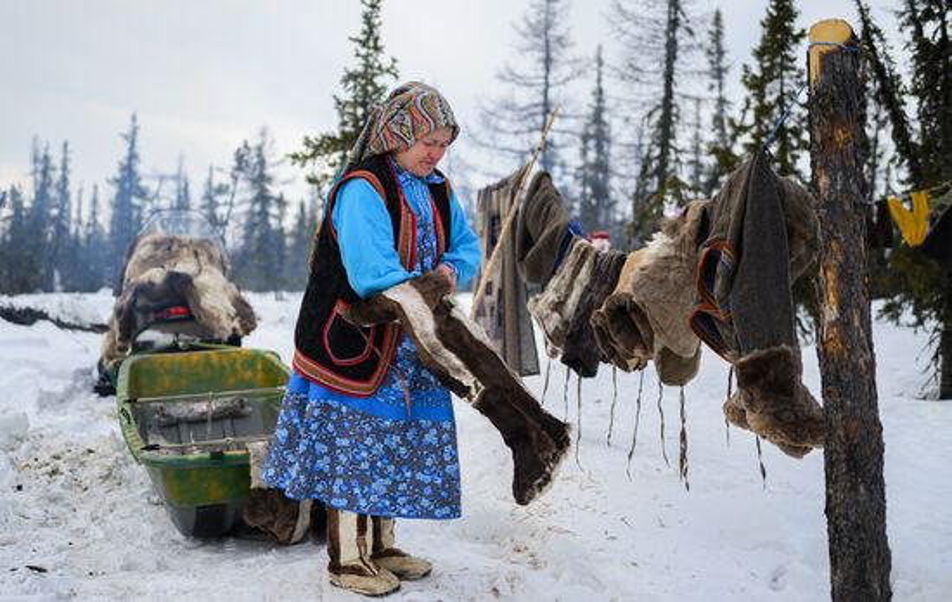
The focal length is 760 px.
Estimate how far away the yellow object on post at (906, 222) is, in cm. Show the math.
Endpoints: (912, 192), (912, 247)
Physical span ≈ 36.4 cm
Span in the image = 247 − 192 = 55 px
Distance from the camera = focal length × physical span ÷ span in the image = 760 × 36.4 ÷ 55 = 503.0 cm
